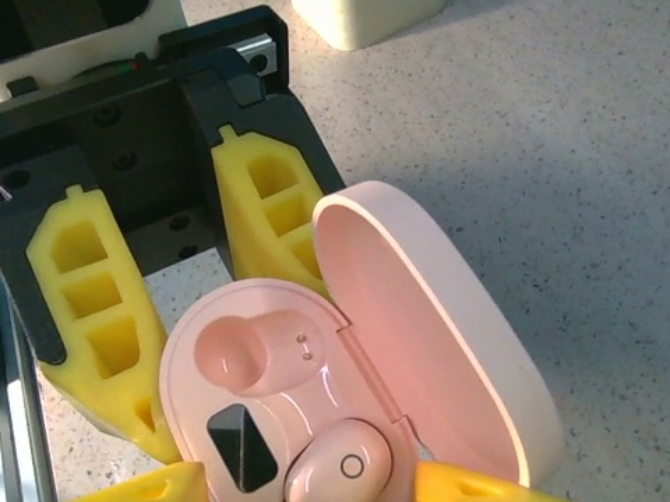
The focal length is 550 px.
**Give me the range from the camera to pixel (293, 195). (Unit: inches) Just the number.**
5.0

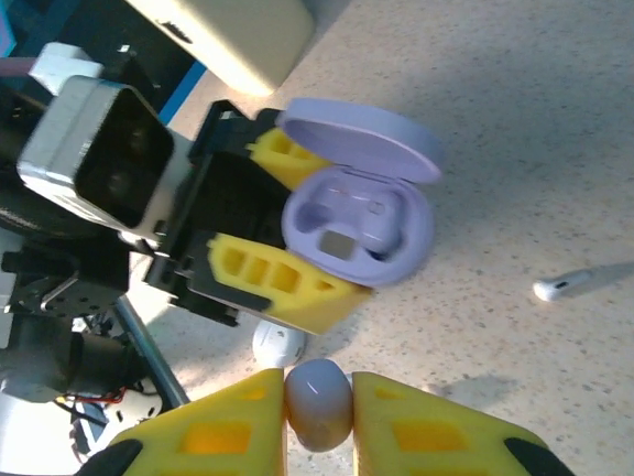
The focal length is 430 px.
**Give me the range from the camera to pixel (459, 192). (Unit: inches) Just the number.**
13.7

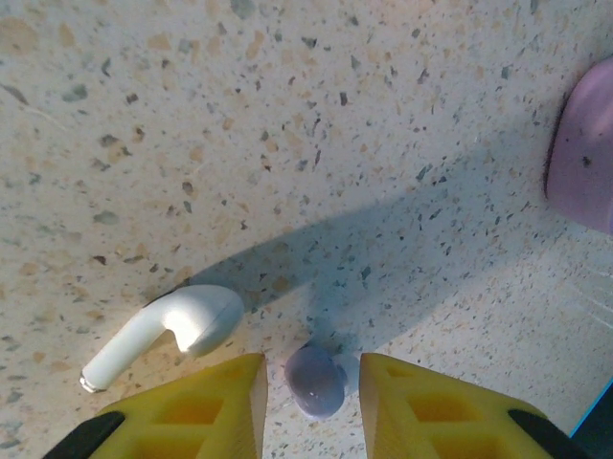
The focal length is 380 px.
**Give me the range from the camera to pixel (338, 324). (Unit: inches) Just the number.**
4.3

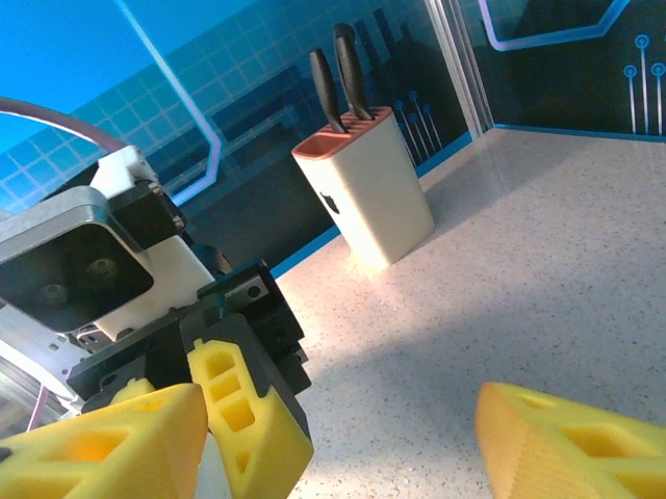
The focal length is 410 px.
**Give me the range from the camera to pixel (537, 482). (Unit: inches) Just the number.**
2.6

